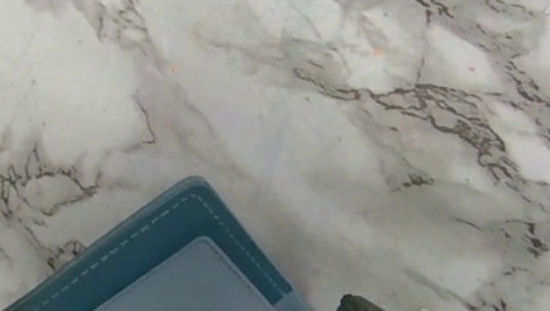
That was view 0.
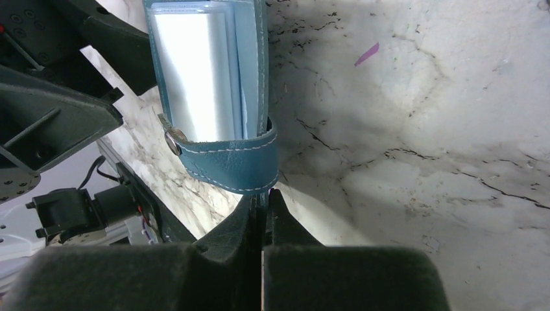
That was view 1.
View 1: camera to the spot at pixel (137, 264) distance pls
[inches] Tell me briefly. 1.3 inches, roughly.
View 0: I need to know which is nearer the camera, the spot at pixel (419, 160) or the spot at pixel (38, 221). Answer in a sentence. The spot at pixel (419, 160) is closer to the camera.
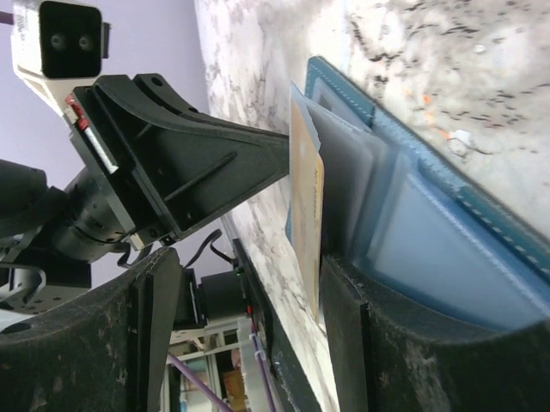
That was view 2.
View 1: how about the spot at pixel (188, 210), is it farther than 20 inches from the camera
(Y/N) N
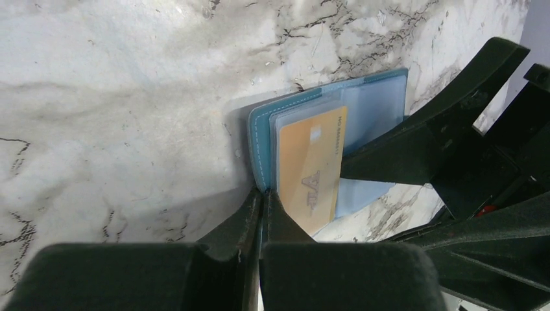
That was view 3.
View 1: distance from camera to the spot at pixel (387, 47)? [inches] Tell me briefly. About 3.8 inches.
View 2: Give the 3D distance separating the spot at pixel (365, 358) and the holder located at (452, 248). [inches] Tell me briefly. About 1.4 inches apart.
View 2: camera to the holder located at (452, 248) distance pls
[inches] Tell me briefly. Around 3.6 inches.
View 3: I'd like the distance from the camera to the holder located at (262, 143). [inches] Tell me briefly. Around 5.4 inches.
